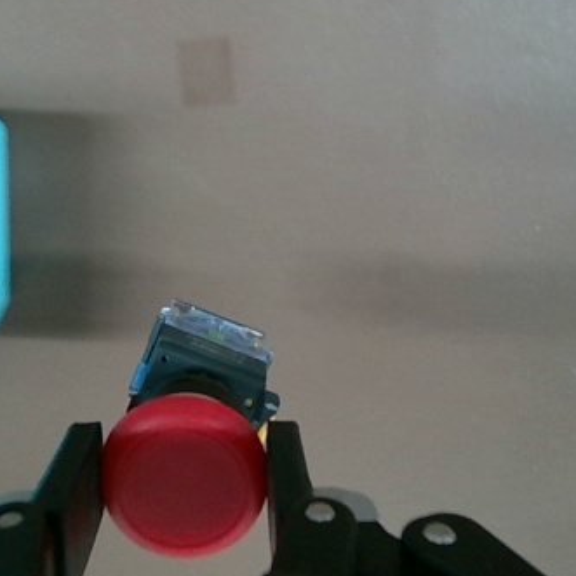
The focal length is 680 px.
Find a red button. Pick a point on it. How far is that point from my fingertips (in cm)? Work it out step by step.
Where the fingertips would meet: pixel (184, 460), depth ~ 16.4 cm
Red button: pixel (183, 467), depth ~ 14.7 cm
Forward = object depth - fingertip depth = 14.7 - 16.4 = -1.7 cm
Right of the fingertips ~ 0.1 cm
Down from the fingertips ~ -0.5 cm
Straight-line distance = sqrt(forward**2 + right**2 + down**2) = sqrt((-1.7)**2 + 0.1**2 + (-0.5)**2) = 1.8 cm
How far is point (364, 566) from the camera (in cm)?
10.8
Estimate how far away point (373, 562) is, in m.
0.110
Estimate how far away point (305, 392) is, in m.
0.337
